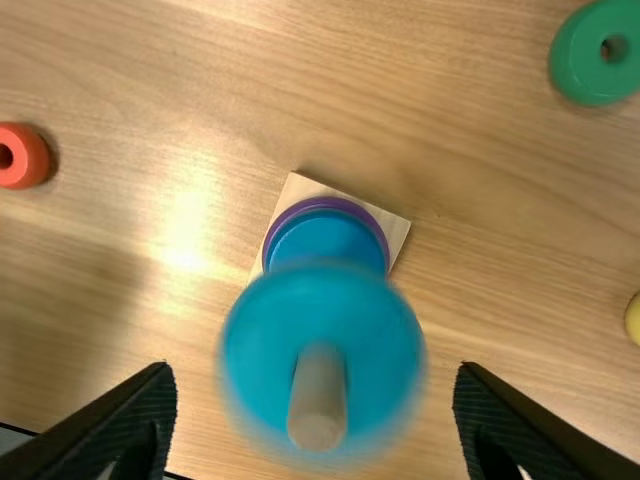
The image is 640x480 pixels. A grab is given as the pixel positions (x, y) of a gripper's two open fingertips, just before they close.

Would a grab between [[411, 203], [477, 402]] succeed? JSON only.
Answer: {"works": false, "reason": "misses"}

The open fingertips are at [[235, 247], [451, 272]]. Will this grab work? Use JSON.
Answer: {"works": false, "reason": "slips"}

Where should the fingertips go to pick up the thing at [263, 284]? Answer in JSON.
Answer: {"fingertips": [[203, 328], [450, 430]]}

